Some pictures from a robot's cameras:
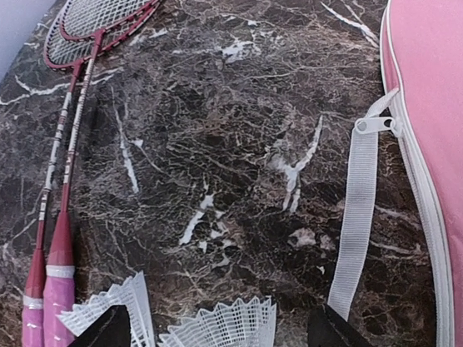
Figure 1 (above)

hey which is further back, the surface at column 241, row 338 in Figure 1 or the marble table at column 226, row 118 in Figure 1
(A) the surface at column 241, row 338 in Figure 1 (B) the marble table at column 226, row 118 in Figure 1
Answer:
B
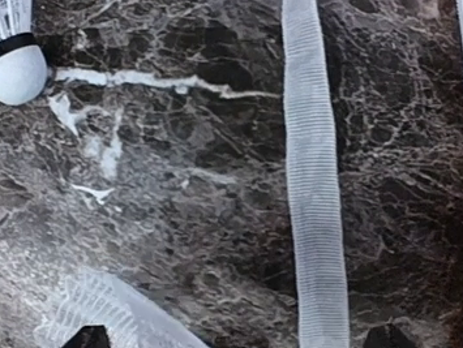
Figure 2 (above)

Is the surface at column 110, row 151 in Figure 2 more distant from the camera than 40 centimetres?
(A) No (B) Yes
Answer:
A
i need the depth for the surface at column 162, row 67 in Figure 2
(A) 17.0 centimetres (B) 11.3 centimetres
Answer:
A
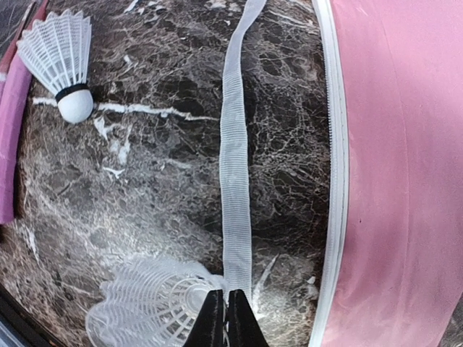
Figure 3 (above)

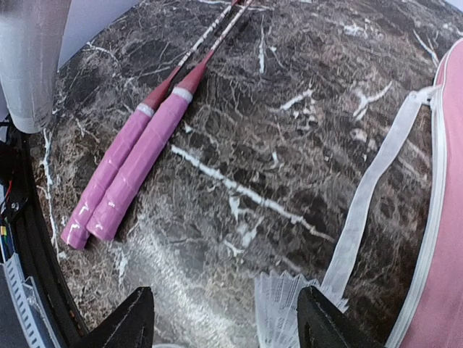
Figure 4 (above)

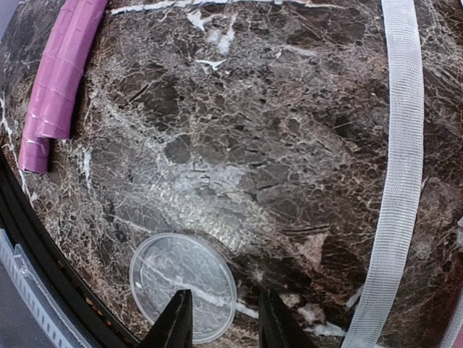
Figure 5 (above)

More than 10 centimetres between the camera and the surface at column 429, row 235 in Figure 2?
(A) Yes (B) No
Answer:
A
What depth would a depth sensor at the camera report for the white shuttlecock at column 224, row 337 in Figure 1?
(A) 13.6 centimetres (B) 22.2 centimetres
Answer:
A
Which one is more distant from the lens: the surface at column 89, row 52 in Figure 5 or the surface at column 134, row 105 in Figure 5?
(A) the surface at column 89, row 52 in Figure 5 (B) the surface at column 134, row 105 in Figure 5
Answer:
A
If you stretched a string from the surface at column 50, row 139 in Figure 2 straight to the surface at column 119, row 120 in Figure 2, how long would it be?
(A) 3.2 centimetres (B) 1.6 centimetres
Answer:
A
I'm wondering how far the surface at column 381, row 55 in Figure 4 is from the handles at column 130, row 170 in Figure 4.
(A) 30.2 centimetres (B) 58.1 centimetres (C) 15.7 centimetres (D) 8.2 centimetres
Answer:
A
